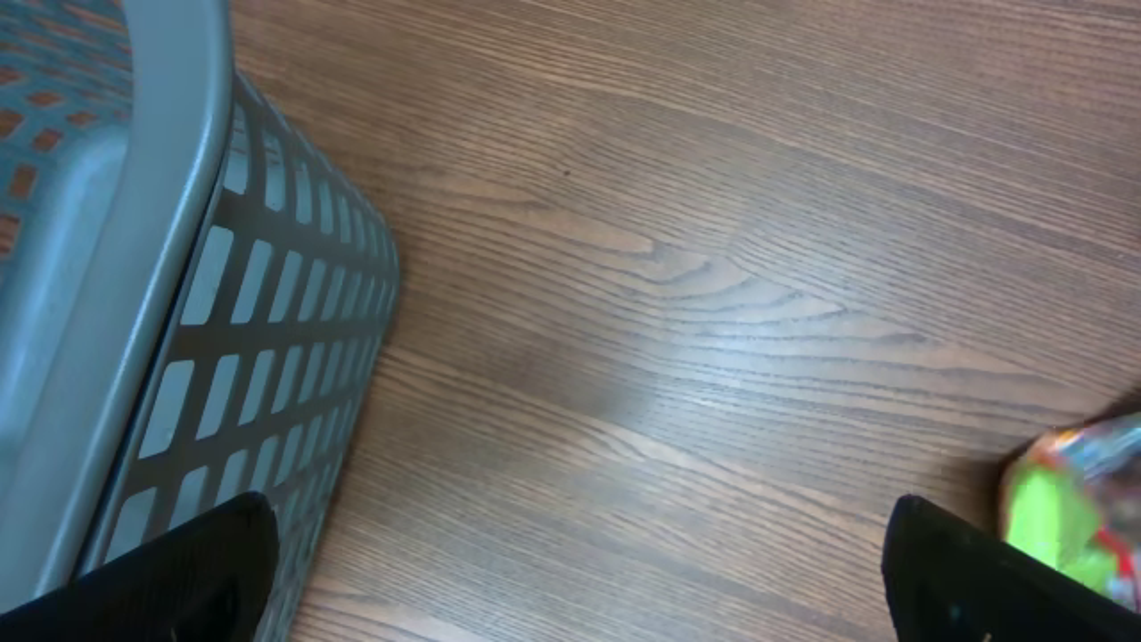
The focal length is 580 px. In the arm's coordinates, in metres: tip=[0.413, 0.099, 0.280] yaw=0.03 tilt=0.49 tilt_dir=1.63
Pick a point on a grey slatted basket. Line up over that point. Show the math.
Grey slatted basket: pixel (136, 380)
Where the gripper would land: (578, 390)
Gap right in the image ≈ -0.101 m
Gap up in the image ≈ 0.020 m
Image right, in the arm's axes = (cos(yaw), sin(yaw)) = (cos(0.03), sin(0.03)) = (1.000, 0.030)
Image up, in the arm's axes = (-sin(yaw), cos(yaw)) = (-0.030, 1.000)
Move = gap right * image right + gap up * image up = -0.101 * (1.000, 0.030) + 0.020 * (-0.030, 1.000) = (-0.102, 0.017) m
New position = tip + move = (0.413, 0.099) + (-0.102, 0.017) = (0.311, 0.116) m
Length of the move = sqrt((-0.102)^2 + 0.017^2) = 0.103 m
Lined up already (within 0.02 m)? 0.103 >= 0.02, so no
